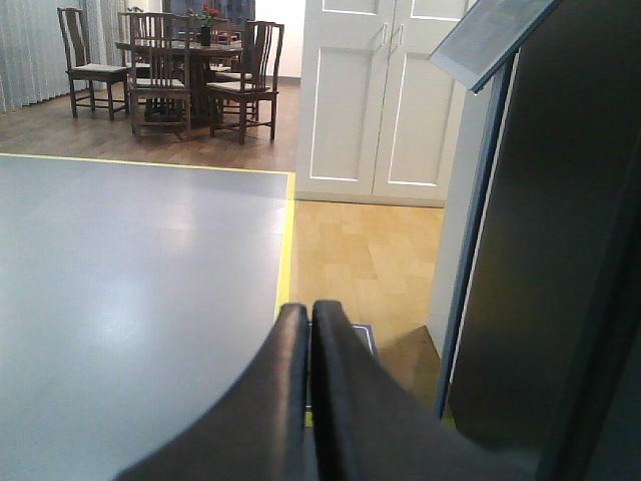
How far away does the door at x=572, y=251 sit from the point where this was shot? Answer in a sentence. Looking through the camera, the door at x=572, y=251 is about 0.84 m away.
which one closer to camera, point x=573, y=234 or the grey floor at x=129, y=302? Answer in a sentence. Of point x=573, y=234 and the grey floor at x=129, y=302, the camera is closer to point x=573, y=234.
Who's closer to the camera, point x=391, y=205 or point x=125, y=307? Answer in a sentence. Between point x=125, y=307 and point x=391, y=205, the nearer to the camera turns out to be point x=125, y=307.
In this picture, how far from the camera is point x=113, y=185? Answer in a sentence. Measured from the camera, point x=113, y=185 is 3.17 m away.
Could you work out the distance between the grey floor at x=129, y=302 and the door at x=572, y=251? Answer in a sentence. A string stretched from the grey floor at x=129, y=302 to the door at x=572, y=251 would measure 1.56 m.
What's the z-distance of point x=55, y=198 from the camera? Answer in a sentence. The z-distance from the camera to point x=55, y=198 is 2.90 m.
